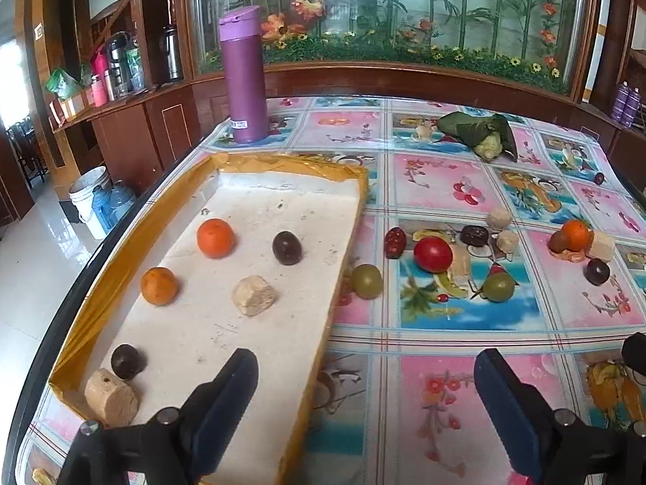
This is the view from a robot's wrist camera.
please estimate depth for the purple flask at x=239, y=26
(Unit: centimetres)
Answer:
30.1 centimeters
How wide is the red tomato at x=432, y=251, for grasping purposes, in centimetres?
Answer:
3.2 centimeters
